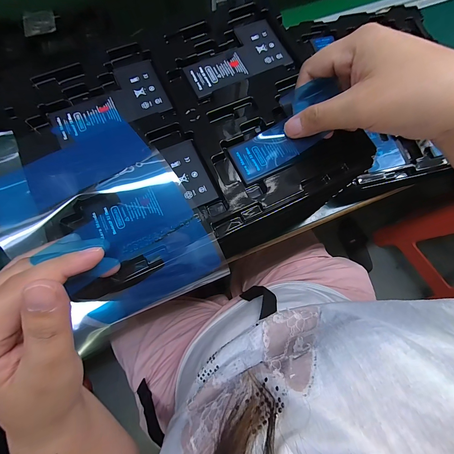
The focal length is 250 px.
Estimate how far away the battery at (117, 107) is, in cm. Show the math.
Opposite edges: (50, 121), (160, 83)
True size ≈ 10.5 cm
Size in the image = √((160 - 50)² + (121 - 83)²) = 116 px
Depth = focal length × true size / size in the image = 250 × 10.5 / 116 = 22.6 cm
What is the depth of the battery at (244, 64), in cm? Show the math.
Opposite edges: (186, 76), (279, 40)
True size ≈ 9.7 cm
Size in the image = √((279 - 186)² + (76 - 40)²) = 100 px
Depth = focal length × true size / size in the image = 250 × 9.7 / 100 = 24.2 cm
